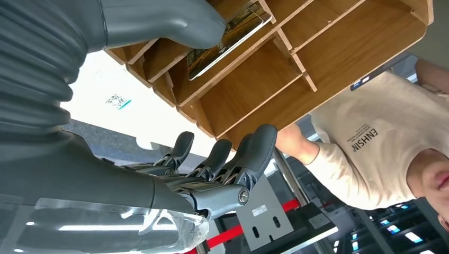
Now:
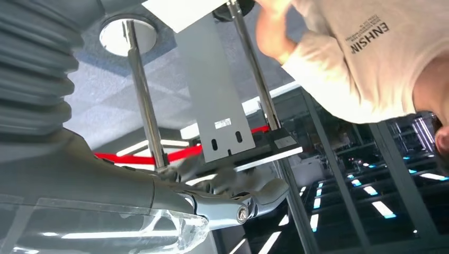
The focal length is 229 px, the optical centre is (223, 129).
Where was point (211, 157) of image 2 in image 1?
[255, 245]
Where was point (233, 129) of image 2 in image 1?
[270, 214]
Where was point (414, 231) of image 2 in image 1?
out of view
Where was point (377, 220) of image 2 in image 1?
out of view
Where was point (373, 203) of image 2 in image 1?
[420, 252]
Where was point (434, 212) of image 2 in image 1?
out of view
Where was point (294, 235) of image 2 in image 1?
out of view
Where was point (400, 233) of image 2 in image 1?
out of view
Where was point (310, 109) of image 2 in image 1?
hidden
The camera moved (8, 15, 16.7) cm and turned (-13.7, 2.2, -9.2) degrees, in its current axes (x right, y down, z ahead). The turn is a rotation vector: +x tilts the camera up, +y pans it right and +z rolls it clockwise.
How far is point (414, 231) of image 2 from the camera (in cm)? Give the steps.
Same point in image 1: out of view, so can't triangulate
Estimated depth ≈ 225.9 cm
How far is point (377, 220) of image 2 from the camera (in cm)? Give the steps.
Same point in image 1: out of view, so can't triangulate
Estimated depth ≈ 242.2 cm
